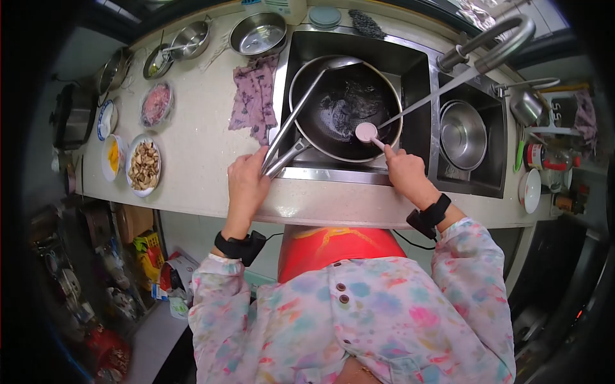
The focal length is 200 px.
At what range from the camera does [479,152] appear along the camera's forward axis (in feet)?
1.604

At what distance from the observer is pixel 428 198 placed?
319mm

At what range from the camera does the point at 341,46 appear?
51.2 centimetres

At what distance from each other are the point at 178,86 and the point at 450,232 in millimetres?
718

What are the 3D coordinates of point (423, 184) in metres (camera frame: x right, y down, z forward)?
(0.188, -0.029, 0.330)

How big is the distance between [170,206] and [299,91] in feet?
1.517

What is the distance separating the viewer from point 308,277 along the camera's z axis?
23.2cm

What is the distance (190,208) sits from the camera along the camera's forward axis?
0.430m

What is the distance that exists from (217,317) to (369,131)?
0.548 m

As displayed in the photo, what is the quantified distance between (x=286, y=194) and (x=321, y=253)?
164mm

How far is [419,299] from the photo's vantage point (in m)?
0.180

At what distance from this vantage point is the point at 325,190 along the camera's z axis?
0.431m

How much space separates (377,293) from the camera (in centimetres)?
20.0

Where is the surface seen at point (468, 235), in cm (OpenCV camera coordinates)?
(24.5, 6.1, 26.2)

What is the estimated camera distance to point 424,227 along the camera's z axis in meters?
0.354

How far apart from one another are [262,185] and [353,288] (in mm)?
226

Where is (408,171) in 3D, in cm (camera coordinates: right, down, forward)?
(16.3, -5.5, 34.8)

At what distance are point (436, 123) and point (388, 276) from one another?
0.397 metres
